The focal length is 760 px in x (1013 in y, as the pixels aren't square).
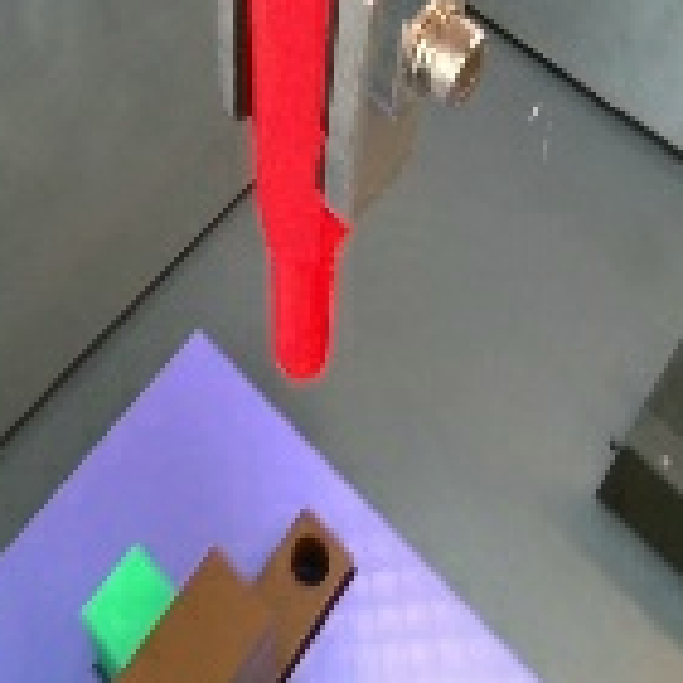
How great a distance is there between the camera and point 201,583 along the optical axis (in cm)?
27.9

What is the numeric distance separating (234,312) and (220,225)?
2.27 inches

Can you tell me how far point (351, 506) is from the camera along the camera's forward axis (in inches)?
15.20

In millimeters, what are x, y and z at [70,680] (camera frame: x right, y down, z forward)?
(-122, 114, 335)

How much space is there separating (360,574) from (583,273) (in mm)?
256

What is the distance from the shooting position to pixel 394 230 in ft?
1.767

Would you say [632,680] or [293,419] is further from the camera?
[293,419]

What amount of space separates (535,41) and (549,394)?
0.815ft

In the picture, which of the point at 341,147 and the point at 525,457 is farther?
the point at 525,457

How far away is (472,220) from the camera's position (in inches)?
21.60

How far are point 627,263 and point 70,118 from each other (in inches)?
14.98

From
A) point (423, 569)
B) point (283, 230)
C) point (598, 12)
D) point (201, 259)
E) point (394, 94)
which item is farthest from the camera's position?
point (598, 12)

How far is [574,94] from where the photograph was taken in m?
0.617

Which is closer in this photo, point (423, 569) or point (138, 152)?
point (423, 569)

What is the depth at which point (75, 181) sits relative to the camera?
0.452 meters

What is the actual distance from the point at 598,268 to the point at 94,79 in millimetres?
350

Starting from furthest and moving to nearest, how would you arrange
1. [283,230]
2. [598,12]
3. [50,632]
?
[598,12] > [50,632] > [283,230]

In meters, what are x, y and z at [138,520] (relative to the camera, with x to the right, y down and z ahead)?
(-0.101, 0.066, 0.370)

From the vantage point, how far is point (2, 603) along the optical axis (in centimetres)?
34.6

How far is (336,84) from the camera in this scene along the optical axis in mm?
125

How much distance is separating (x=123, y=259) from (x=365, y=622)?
23.4 centimetres

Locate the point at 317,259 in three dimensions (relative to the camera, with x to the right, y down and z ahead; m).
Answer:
(-0.006, -0.014, 0.169)

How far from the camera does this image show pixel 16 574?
35.2 centimetres
